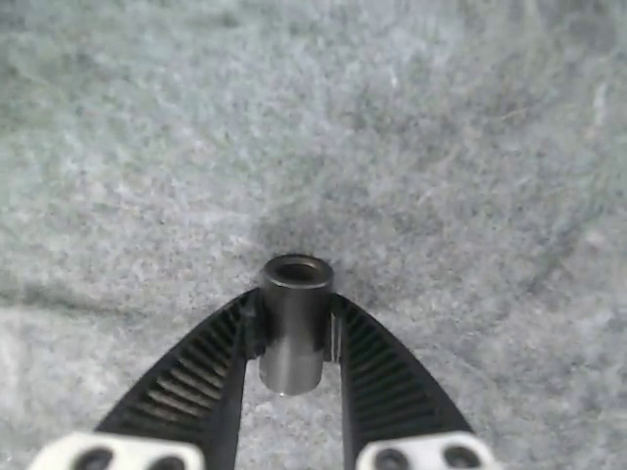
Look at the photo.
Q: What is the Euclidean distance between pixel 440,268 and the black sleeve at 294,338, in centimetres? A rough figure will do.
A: 4
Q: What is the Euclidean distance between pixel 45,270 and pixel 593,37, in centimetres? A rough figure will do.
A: 15
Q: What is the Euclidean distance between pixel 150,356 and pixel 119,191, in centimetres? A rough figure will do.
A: 5
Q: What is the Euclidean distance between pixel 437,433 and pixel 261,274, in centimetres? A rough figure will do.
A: 6
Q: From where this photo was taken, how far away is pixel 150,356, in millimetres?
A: 130
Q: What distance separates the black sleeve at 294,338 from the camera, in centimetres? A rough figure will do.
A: 11
